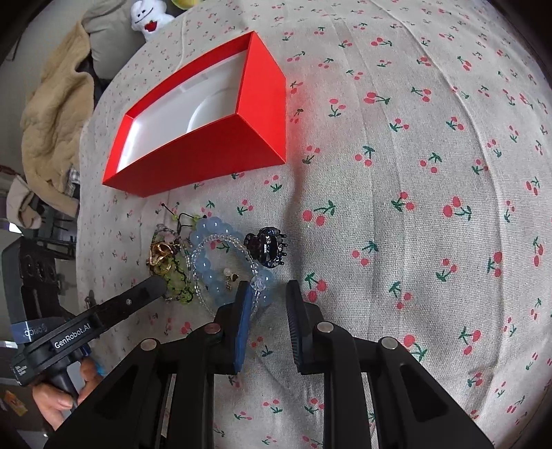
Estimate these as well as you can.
From the look of it, the spot at pixel (355, 254) is 10.3 centimeters from the camera.
Taking the spot at pixel (393, 168) as the reference, the spot at pixel (162, 166) is farther away by 3.9 centimeters.
The camera sees the spot at pixel (190, 286) at a depth of 15.6 centimeters.
Looking through the camera, the spot at pixel (420, 255) is about 8.7 centimeters away.
Ranking the spot at pixel (124, 86) and the spot at pixel (151, 326) by depth, the farther comes out as the spot at pixel (124, 86).
distance from the spot at pixel (162, 166) to the spot at pixel (393, 168) is roughly 15.2 centimeters
The spot at pixel (151, 326) and the spot at pixel (355, 254) sit about 19.1 centimeters from each other.
Straight-line distance, the spot at pixel (190, 286) to the spot at pixel (420, 255): 15.8 centimeters.
